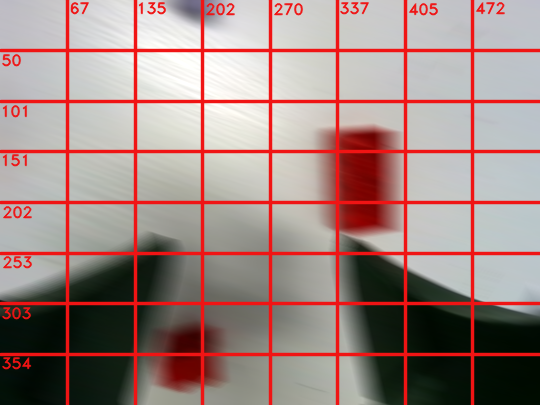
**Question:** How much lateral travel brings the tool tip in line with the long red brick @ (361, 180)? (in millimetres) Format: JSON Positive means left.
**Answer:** {"left_mm": -63}

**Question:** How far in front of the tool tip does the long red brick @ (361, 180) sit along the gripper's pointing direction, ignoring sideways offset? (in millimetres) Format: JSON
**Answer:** {"answer_mm": 63}

